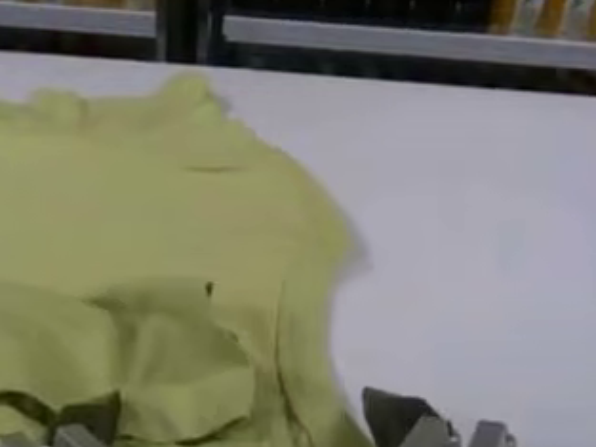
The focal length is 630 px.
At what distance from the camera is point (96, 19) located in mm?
1036

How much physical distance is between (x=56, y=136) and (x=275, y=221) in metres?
0.176

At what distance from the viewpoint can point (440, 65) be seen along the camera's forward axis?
126.4 cm

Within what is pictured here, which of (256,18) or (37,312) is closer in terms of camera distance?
(37,312)

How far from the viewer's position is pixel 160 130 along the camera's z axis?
1.467ft

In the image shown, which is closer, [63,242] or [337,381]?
[337,381]

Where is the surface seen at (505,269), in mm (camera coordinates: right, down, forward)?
(109, 25, 348)

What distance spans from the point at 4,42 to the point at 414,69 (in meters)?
0.806

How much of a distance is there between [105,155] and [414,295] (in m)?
0.219

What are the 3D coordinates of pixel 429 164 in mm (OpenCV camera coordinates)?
(88, -40, 451)

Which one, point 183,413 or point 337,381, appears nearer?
point 183,413

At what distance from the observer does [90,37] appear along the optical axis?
119.1 centimetres

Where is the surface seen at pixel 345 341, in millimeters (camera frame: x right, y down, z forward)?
(20, 53, 281)

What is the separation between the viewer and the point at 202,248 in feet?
1.074

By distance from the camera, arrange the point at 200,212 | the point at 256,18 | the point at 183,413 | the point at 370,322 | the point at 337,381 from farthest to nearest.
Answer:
the point at 256,18 > the point at 200,212 > the point at 370,322 > the point at 337,381 > the point at 183,413

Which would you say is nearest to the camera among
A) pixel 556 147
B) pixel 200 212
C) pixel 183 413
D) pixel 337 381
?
pixel 183 413

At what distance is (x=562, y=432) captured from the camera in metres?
0.249

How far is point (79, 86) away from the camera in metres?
0.512

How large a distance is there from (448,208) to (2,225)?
0.855 feet

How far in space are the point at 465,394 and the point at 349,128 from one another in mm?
269

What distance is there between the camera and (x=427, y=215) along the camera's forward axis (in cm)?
38.9

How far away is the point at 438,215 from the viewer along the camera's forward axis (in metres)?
0.390

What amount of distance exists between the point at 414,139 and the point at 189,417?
315 mm
